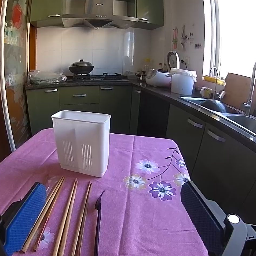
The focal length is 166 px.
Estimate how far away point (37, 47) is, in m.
1.934
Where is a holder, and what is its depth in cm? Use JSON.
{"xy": [82, 143], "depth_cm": 39.6}
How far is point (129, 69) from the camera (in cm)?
234.1
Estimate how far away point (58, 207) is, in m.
0.330
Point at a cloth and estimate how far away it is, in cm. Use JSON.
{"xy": [139, 224], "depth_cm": 29.7}
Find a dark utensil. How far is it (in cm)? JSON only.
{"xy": [97, 219], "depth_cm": 30.2}
